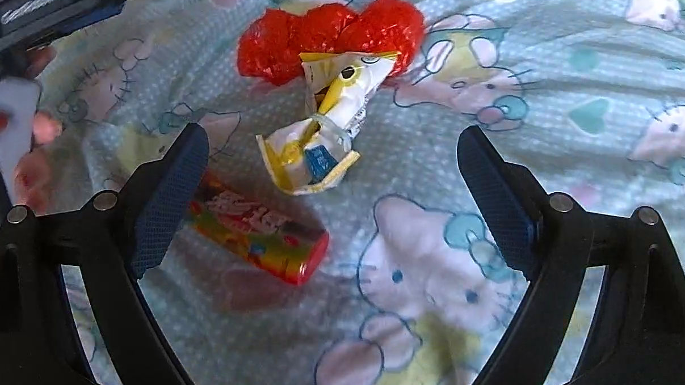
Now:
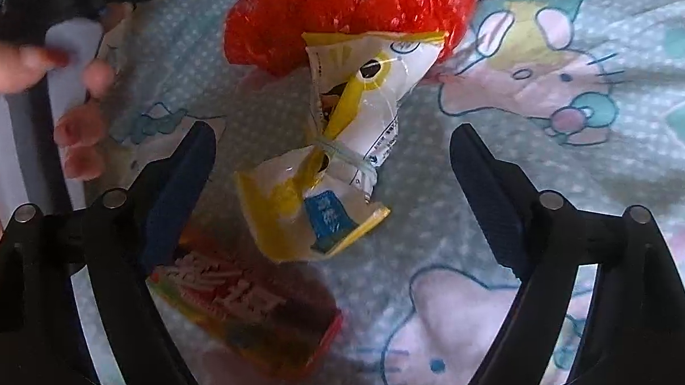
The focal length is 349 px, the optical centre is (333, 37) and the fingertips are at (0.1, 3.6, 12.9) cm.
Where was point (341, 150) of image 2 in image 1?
[329, 123]
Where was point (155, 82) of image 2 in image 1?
[179, 87]
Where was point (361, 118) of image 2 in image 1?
[341, 103]
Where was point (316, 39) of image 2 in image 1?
[310, 56]
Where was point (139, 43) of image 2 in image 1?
[170, 56]
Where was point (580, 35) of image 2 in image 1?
[504, 56]
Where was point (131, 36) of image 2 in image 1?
[162, 50]
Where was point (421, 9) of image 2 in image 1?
[384, 37]
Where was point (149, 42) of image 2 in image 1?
[178, 55]
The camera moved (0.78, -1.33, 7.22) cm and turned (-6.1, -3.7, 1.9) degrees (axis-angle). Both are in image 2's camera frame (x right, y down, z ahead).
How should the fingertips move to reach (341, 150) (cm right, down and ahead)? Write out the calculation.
In image 1: (329, 123)
Lens distortion: small
Corrected for the turn = (329, 123) rotated by (6.1, 3.7, -1.9) degrees = (354, 84)
Parallax in y = 84 − 150 = -66 px
Pixels from centre = 84 − 37 = 47 px
Depth = (focal length × move down − pixels from centre × move ahead) ÷ parallax = (349 × (-1.33) − 47 × 7.22) ÷ (-66) = (-464.17 − 339.34) ÷ (-66) = -803.51 ÷ (-66) = 12.2 cm
Right of the camera ≈ 0.3 cm
Down from the camera ≈ 4.1 cm
Offset = (right, down, depth) − fingertips = (0.3, 4.1, 12.2) − (0.1, 3.6, 12.9) = (0.2, 0.5, -0.7) cm
Between the fingers? yes
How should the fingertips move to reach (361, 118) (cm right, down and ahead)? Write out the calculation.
In image 1: (341, 103)
Lens distortion: small
Corrected for the turn = (341, 103) rotated by (6.1, 3.7, -1.9) degrees = (365, 65)
Parallax in y = 65 − 118 = -53 px
Pixels from centre = 65 − 37 = 28 px
Depth = (focal length × move down − pixels from centre × move ahead) ÷ parallax = (349 × (-1.33) − 28 × 7.22) ÷ (-53) = (-464.17 − 202.16) ÷ (-53) = -666.33 ÷ (-53) = 12.6 cm
Right of the camera = (x − centre x) × depth ÷ focal length = (361 − 333) × 12.6 ÷ 349 = 1.0 cm
Down from the camera = (y − centre y) × depth ÷ focal length = (118 − 37) × 12.6 ÷ 349 = 2.9 cm
Offset = (right, down, depth) − fingertips = (1.0, 2.9, 12.6) − (0.1, 3.6, 12.9) = (0.9, -0.7, -0.3) cm
Between the fingers? yes
